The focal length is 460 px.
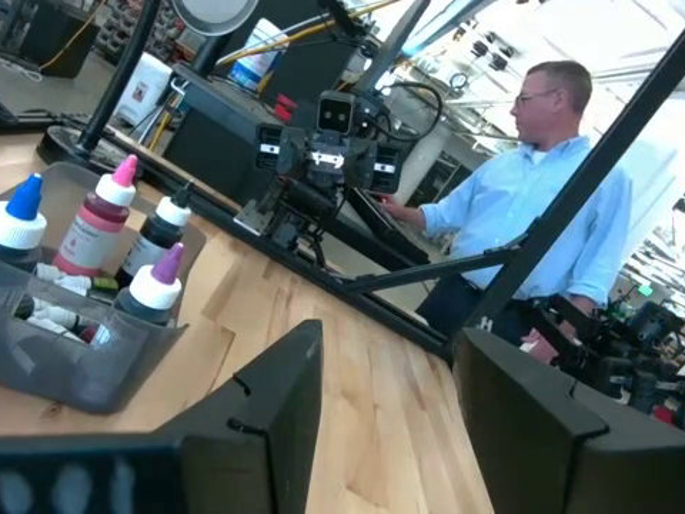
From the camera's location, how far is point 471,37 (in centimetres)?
339.4

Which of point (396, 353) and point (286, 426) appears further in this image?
point (396, 353)

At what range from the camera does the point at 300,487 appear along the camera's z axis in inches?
3.14

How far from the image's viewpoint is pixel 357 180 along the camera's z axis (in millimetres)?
551

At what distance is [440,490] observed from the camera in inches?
14.73

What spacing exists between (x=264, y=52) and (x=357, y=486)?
104.4 centimetres

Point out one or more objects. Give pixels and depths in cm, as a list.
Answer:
- blue-capped bottle (13, 233): 22.1 cm
- pink-capped bottle (93, 233): 25.6 cm

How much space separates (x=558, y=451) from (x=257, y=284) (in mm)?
457

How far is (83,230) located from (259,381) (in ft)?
0.73

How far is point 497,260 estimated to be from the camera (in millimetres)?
647

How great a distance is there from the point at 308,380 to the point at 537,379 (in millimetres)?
39

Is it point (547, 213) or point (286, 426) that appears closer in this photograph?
point (286, 426)

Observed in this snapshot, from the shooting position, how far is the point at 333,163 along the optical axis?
540 millimetres

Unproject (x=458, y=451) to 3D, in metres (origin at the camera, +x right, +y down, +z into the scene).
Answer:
(0.115, 0.192, 0.451)

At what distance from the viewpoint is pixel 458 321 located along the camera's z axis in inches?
27.01

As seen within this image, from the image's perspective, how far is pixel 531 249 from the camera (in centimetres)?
63.8

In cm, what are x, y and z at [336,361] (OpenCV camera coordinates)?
(-0.6, 10.4, 45.8)
